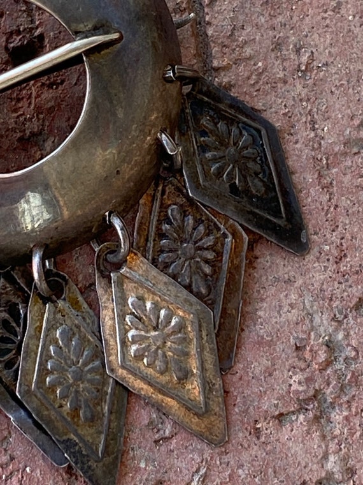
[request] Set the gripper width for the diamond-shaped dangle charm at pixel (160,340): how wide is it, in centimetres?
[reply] 1.7
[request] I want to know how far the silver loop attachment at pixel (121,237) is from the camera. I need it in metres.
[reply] 0.147
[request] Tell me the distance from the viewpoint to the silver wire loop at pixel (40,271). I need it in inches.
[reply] 5.6
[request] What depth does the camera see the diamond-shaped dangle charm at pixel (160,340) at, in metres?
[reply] 0.149
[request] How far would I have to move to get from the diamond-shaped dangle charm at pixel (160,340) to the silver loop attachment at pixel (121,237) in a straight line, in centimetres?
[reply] 1.5
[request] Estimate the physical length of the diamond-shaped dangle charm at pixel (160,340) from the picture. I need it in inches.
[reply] 1.4
